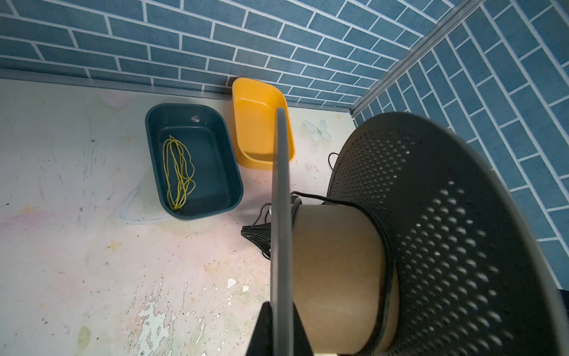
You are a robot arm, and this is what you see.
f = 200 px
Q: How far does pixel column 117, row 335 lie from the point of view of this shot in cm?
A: 33.5 cm
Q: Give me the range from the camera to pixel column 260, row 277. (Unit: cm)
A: 46.9 cm
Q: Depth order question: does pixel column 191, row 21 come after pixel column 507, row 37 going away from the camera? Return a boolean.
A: false
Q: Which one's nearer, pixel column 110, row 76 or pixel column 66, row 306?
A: pixel column 66, row 306
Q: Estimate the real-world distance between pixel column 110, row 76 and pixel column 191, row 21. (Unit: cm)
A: 23.7 cm
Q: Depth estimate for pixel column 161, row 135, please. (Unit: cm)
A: 46.1 cm
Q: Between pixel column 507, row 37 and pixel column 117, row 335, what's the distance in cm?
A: 104.9 cm
